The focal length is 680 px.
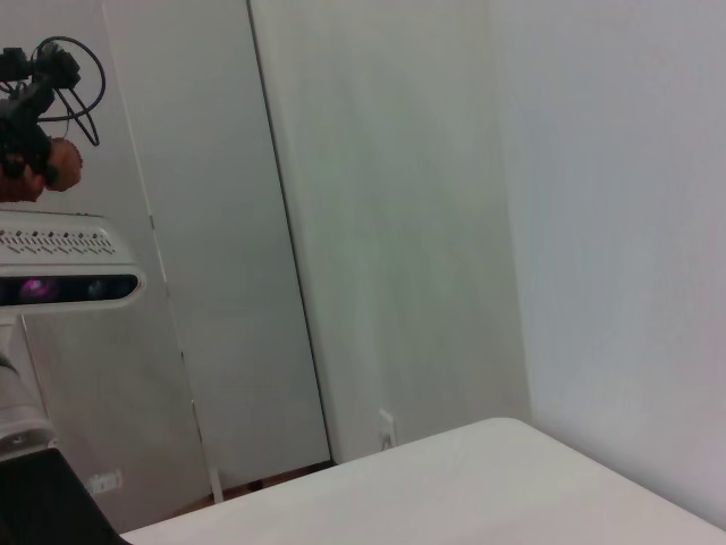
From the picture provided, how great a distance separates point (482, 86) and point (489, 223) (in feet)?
0.67

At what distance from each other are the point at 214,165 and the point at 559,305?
1.50 m

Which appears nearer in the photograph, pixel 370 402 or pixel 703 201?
pixel 703 201

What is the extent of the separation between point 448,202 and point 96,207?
1.19 meters

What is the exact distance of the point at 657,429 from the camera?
1.898ft

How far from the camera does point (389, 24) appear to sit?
1233 millimetres

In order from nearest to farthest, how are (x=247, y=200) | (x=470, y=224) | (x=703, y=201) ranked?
(x=703, y=201) → (x=470, y=224) → (x=247, y=200)

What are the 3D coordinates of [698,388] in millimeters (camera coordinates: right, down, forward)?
(250, 87, 529)

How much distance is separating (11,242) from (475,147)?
83.1 centimetres

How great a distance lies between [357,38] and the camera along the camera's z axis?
1.36 meters

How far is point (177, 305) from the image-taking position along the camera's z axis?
205.2cm

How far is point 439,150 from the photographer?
1165 millimetres

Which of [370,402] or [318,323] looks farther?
[318,323]

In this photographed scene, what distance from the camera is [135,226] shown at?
1.98m

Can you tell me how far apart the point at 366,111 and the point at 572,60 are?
855mm

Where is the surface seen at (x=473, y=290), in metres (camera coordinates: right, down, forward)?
(0.175, 0.027, 1.166)

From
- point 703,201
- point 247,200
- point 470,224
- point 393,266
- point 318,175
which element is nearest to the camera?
point 703,201

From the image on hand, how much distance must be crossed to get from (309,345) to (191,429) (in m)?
0.45

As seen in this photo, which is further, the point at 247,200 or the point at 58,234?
the point at 247,200

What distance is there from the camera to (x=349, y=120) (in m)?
1.48

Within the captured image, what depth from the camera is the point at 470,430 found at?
2.453 ft

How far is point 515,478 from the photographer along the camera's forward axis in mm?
637

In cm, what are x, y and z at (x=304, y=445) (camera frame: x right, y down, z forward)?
(-21.4, 55.6, 223.3)
